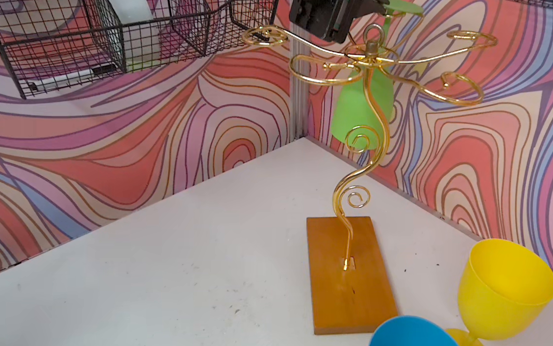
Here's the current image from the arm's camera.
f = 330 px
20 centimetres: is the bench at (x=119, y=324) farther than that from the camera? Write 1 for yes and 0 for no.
1
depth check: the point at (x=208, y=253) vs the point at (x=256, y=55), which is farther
point at (x=256, y=55)
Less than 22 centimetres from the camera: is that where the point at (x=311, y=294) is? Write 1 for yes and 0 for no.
0
